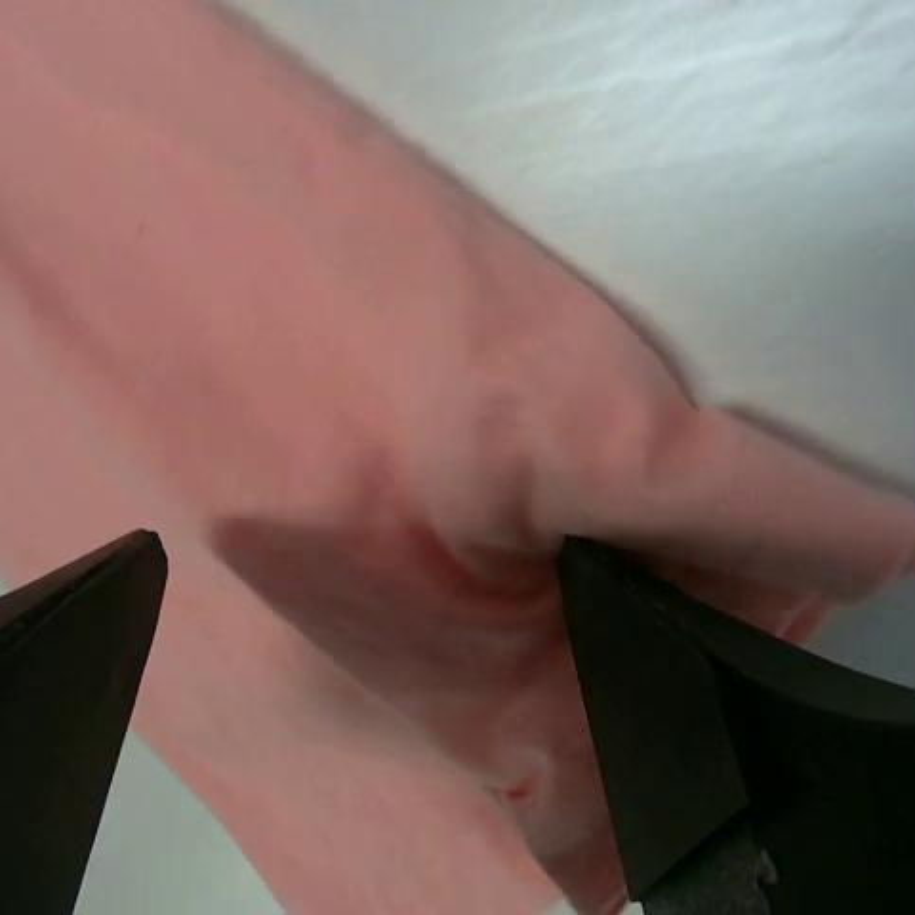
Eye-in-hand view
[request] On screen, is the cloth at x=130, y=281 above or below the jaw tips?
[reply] above
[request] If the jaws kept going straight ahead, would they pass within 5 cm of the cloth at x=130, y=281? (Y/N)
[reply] N
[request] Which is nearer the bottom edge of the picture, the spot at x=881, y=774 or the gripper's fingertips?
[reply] the spot at x=881, y=774
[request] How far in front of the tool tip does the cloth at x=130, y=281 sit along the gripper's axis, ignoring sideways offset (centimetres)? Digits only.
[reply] 7.3
